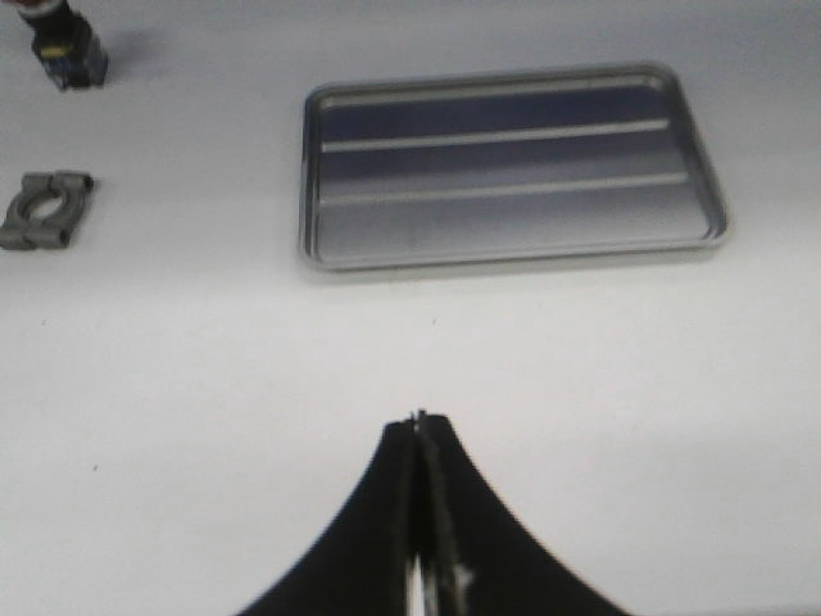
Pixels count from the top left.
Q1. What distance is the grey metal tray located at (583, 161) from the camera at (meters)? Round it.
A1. 0.38

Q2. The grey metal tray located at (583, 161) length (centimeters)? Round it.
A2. 24

